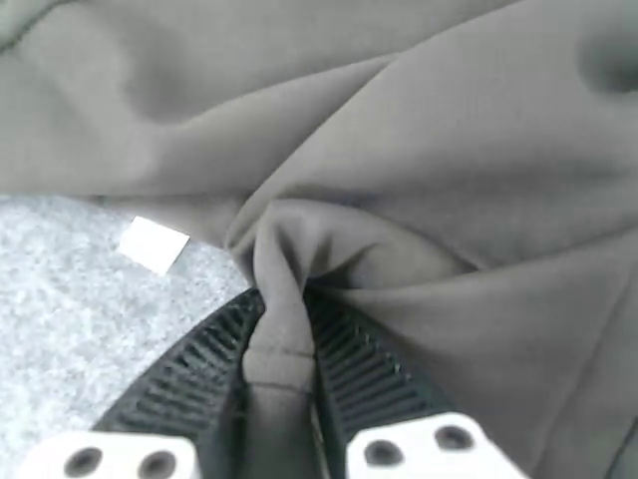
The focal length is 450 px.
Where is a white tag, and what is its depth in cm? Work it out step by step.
Position in the image: (154, 244)
Opposite edges: (124, 230), (176, 256)
Size in pixels = √((176 − 124)² + (256 − 230)²) = 58 px
Actual size ≈ 1.5 cm
Depth = focal length × actual size / size in pixels = 450 × 1.5 / 58 = 11.6 cm
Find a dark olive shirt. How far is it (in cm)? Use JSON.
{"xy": [419, 180], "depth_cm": 11.9}
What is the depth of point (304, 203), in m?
0.116
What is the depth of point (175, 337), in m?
0.127
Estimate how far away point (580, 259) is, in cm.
12.2
